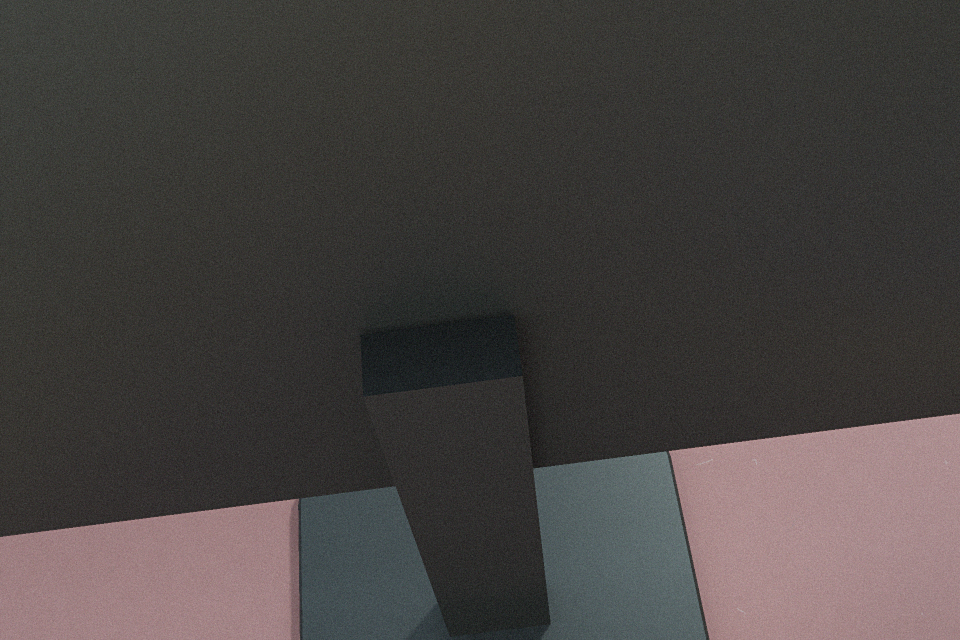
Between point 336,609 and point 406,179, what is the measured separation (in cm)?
36.0

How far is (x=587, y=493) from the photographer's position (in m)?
0.65

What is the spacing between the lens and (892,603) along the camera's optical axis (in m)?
0.61

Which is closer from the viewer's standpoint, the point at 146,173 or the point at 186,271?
the point at 146,173

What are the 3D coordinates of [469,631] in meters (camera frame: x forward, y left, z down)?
(0.611, 0.006, 0.167)

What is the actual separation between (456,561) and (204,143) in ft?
0.89

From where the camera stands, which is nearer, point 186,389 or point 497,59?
point 497,59

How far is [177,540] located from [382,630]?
0.14 meters

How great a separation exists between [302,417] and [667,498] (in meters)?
0.27

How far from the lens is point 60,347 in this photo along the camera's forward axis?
393mm

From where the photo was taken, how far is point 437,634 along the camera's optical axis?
2.024 feet

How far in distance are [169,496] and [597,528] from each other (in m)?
0.25

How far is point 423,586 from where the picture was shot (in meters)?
0.63

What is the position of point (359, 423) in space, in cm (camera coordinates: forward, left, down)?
(46.0, 4.9, 4.2)

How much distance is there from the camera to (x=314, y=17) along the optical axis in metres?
0.28

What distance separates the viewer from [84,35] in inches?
11.03

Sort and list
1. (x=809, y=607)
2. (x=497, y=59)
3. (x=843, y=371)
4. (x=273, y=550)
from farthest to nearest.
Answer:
(x=273, y=550)
(x=809, y=607)
(x=843, y=371)
(x=497, y=59)

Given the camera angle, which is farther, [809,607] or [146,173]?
[809,607]

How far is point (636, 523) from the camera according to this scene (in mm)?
641

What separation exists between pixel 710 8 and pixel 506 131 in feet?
0.22

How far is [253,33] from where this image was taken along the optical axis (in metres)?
0.28

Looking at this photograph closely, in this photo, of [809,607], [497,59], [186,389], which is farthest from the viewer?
[809,607]

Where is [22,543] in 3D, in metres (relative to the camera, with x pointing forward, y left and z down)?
(0.679, 0.273, 0.133)
